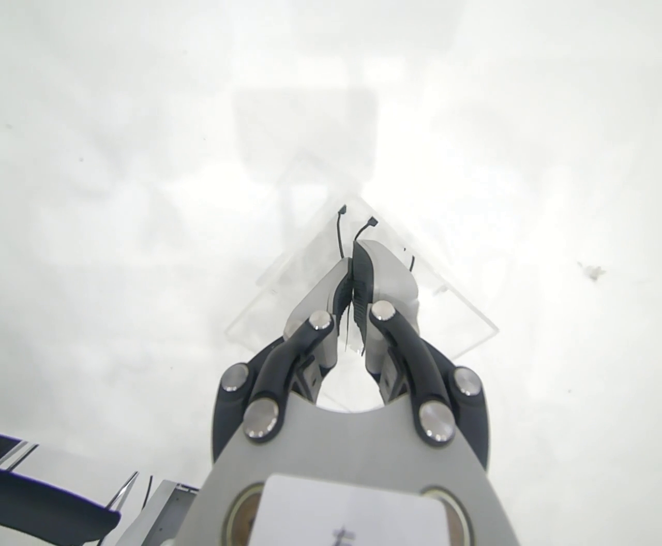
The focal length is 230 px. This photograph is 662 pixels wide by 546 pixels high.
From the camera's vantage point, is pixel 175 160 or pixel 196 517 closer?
pixel 196 517

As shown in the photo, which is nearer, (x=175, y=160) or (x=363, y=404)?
(x=175, y=160)

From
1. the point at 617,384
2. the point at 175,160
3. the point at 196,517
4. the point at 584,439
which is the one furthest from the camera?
the point at 584,439

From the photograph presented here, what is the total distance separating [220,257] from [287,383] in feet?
0.340

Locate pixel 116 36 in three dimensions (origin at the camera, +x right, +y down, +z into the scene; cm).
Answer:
(-10.2, -9.5, 10.0)

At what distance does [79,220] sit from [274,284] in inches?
4.57

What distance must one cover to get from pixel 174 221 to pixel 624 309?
28.3cm

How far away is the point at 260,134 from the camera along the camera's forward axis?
0.374ft

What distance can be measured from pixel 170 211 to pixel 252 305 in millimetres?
74

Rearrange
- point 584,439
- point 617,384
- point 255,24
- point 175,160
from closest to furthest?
point 255,24, point 175,160, point 617,384, point 584,439

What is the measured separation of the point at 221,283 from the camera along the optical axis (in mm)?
149

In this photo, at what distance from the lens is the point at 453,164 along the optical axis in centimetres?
11.7

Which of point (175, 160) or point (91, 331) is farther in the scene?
point (91, 331)

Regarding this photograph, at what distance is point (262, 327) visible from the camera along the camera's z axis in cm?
16.3

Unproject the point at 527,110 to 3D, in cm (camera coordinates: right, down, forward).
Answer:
(8.1, -6.7, 10.6)

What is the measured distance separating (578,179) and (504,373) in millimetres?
140

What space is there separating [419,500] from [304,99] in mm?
141

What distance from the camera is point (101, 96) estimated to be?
0.109 m

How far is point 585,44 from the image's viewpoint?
0.314 ft

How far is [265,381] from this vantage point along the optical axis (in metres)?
0.066

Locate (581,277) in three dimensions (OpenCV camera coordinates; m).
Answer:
(0.139, 0.013, 0.140)

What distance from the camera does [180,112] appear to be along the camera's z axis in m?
0.111

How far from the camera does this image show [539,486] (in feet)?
0.771
